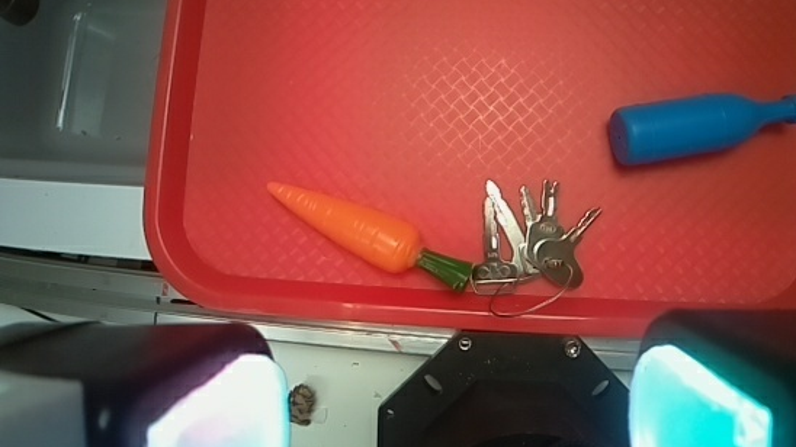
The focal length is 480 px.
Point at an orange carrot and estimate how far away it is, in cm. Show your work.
Position in the image: (382, 240)
Endpoints: (276, 198), (468, 275)
Apparent size = sqrt((468 - 276)**2 + (275 - 198)**2) = 207 px
True size ~ 12.2 cm
Depth = focal length * true size / apparent size = 480 * 12.2 / 207 = 28.3 cm
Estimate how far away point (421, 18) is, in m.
0.295
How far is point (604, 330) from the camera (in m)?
0.266
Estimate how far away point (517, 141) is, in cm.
28.8
